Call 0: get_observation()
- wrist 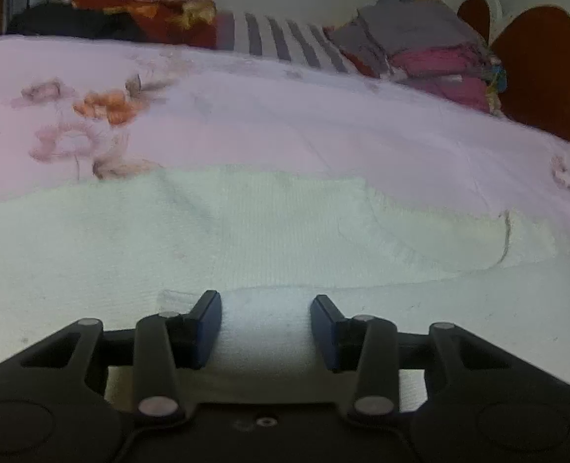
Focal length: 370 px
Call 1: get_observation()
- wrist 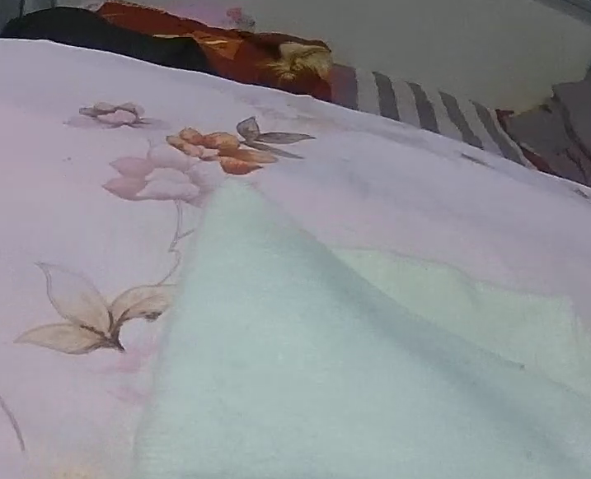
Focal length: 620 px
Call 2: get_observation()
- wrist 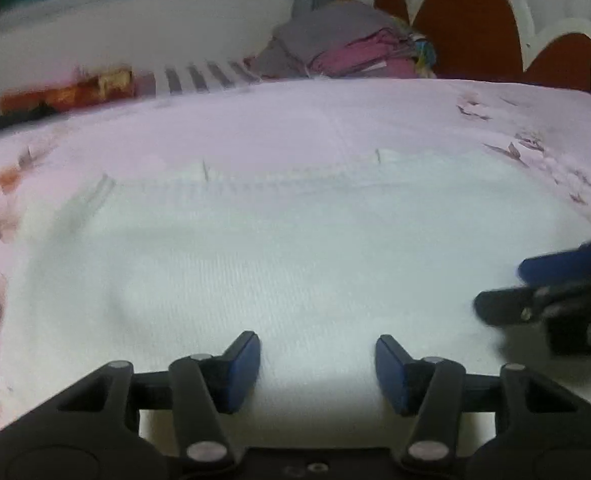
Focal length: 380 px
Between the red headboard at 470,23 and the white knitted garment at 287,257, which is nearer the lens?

white knitted garment

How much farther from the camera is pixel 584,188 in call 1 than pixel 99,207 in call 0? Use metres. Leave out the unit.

0.302

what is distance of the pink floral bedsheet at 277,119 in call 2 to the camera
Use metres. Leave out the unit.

0.370

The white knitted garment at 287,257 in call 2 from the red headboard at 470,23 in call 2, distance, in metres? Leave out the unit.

1.466

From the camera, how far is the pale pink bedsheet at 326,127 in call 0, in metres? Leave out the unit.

0.301

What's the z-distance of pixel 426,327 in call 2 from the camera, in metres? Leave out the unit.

0.178

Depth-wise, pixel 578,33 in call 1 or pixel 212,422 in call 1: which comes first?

pixel 212,422 in call 1

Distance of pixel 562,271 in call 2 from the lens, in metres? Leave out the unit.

0.172

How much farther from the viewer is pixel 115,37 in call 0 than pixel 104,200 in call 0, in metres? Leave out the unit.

0.592

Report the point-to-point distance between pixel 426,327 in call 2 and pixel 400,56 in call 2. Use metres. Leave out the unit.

1.362

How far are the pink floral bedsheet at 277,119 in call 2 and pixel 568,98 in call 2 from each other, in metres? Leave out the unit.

0.706

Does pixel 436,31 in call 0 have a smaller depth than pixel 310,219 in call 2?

no

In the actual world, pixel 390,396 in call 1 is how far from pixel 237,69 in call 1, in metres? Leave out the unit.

1.069

